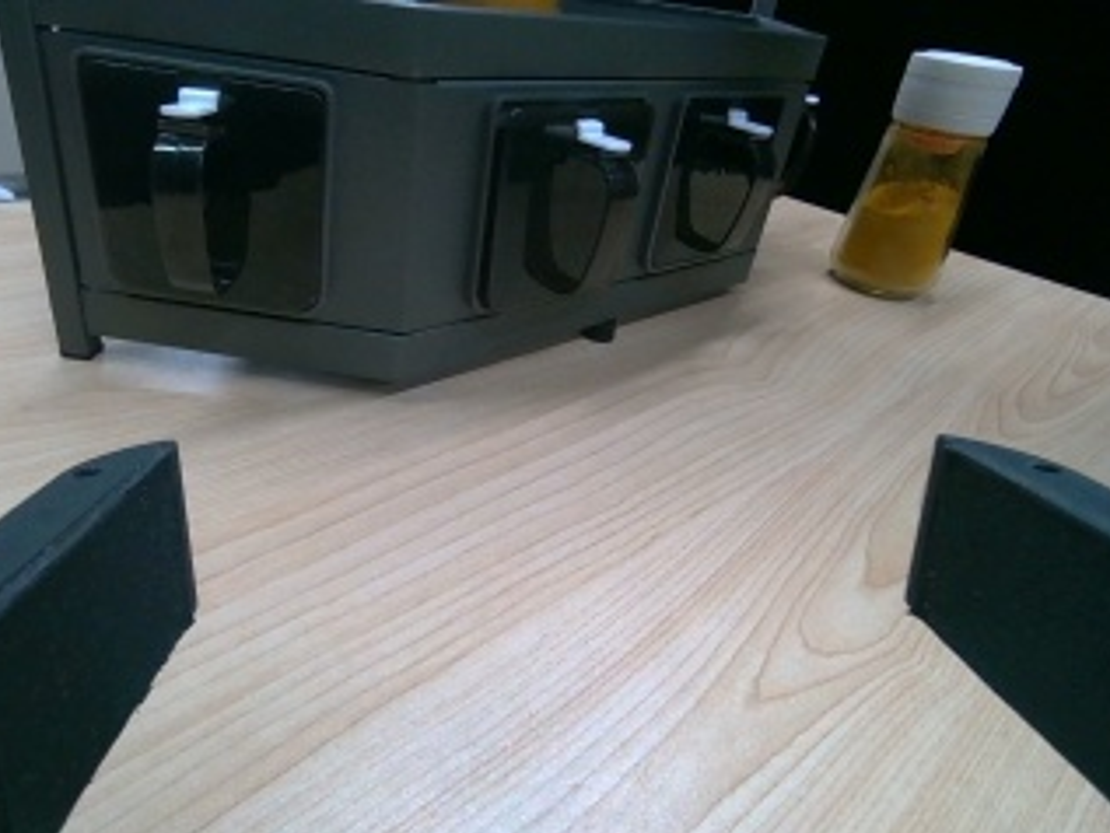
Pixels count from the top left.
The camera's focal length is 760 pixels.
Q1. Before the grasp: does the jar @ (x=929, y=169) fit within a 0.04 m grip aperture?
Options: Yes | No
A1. No

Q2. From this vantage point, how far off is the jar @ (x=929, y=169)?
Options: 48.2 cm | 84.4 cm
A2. 48.2 cm

